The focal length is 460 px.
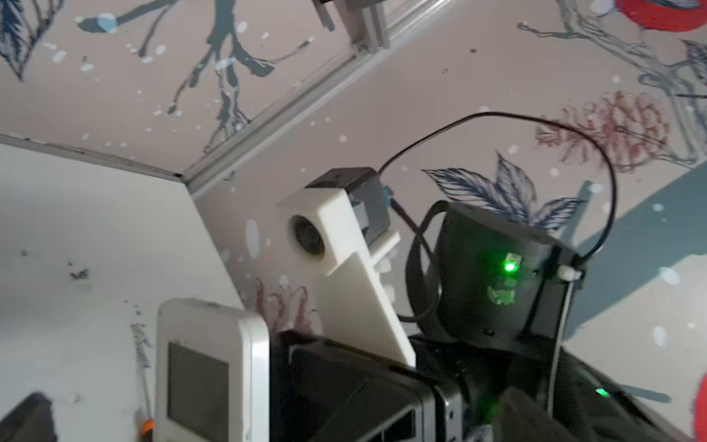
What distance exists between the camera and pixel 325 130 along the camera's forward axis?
0.807m

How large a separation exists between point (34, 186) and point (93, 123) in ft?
0.475

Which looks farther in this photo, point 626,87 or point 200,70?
point 626,87

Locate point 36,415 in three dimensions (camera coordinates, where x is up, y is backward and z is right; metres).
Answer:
(-0.035, -0.084, -0.061)

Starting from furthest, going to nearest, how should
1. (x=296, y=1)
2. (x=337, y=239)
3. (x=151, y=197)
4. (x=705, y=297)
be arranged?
(x=705, y=297)
(x=151, y=197)
(x=296, y=1)
(x=337, y=239)

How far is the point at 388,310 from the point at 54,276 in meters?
0.336

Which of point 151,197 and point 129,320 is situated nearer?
point 129,320

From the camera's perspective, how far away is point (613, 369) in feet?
2.411

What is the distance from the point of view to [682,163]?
0.719 m

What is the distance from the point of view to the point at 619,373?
2.407ft

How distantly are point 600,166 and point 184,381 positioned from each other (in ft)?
2.341

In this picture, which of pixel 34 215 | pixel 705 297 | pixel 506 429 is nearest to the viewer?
pixel 506 429

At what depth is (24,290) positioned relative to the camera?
0.351 m

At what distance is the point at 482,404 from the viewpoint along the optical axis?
0.913ft

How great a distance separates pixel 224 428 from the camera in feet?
0.519

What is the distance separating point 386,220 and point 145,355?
0.352m

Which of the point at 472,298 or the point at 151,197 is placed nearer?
the point at 472,298

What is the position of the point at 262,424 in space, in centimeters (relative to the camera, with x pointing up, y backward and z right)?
(-6.2, -16.0, -3.2)

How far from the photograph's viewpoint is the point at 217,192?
839 mm

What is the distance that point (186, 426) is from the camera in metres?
0.168

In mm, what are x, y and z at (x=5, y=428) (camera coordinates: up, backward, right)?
(-34, -77, -61)

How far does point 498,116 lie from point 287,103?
0.347m

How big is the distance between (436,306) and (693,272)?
1.959 ft
